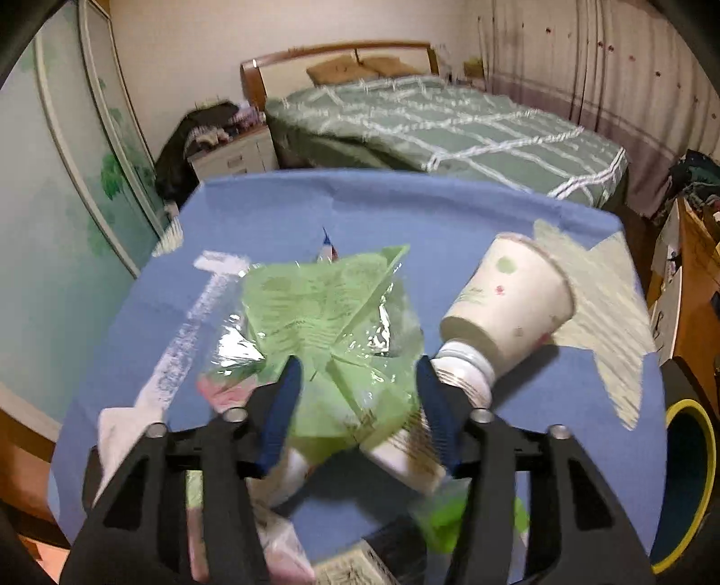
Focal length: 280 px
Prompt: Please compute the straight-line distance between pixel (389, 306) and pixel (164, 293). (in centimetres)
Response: 26.1cm

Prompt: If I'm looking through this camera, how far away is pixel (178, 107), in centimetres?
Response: 137.5cm

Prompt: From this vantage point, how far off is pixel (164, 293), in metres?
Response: 0.263m

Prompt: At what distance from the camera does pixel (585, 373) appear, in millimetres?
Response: 155mm

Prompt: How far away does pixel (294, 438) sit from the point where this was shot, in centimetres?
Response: 11.5cm

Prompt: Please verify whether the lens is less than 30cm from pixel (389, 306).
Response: Yes

